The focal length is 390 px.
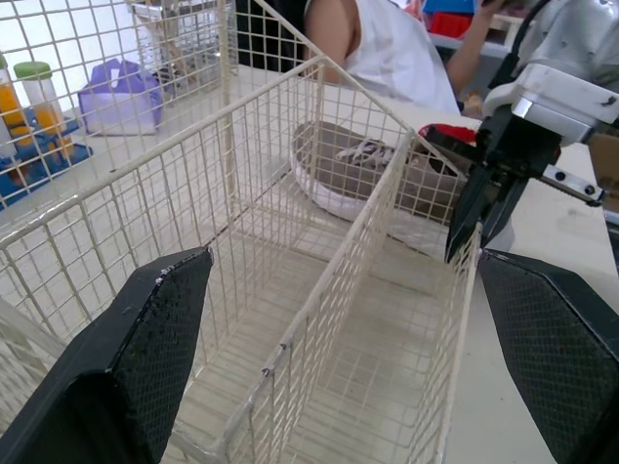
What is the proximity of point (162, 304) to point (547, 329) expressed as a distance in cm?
7.1

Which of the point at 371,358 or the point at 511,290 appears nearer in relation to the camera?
the point at 511,290

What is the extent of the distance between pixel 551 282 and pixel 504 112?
195mm

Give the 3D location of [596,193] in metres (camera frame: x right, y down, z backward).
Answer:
(0.176, -0.023, -0.234)

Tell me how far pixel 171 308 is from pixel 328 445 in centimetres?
20.9

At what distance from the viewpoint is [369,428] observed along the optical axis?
0.25 m

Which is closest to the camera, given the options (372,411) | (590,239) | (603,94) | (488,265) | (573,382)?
(573,382)

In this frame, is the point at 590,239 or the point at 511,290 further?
the point at 590,239

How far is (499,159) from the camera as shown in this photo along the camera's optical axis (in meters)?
0.23

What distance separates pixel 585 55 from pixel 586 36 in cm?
1.0

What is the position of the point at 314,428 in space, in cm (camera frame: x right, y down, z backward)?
(0.3, 12.7, -24.7)

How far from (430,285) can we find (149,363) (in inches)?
12.55

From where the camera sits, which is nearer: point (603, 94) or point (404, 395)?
point (603, 94)

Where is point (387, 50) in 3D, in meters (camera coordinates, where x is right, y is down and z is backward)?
(0.194, -0.454, -0.958)

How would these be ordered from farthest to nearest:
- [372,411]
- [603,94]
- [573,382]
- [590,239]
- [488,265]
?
[590,239] → [372,411] → [603,94] → [488,265] → [573,382]

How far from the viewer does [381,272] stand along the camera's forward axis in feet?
1.19

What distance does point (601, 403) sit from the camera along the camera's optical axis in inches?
2.28

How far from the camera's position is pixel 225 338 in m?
0.29

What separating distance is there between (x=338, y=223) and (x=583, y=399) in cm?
34.8

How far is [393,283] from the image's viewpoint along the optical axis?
1.150 feet

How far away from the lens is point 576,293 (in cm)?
6.7

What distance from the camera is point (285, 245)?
0.38 meters

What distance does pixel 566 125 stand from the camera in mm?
192
